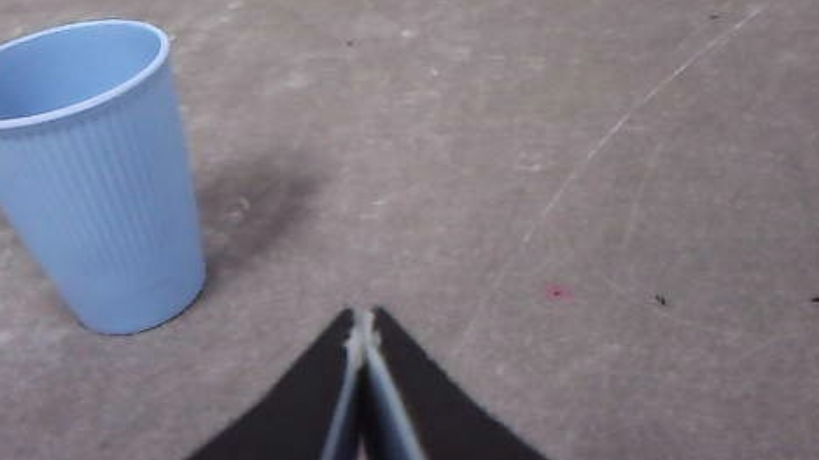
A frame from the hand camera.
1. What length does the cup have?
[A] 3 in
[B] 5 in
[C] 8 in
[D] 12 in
[B] 5 in
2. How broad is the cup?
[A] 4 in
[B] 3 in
[B] 3 in
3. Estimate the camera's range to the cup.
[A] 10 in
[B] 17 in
[A] 10 in
